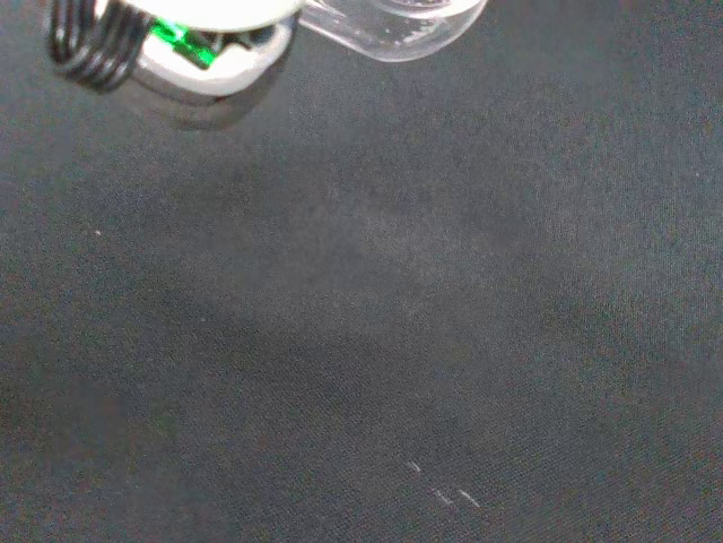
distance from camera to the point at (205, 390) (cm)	16.9
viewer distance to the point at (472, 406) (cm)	17.8
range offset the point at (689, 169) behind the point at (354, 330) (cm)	4.2
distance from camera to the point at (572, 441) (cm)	17.8
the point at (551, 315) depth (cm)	19.3
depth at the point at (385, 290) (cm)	18.8
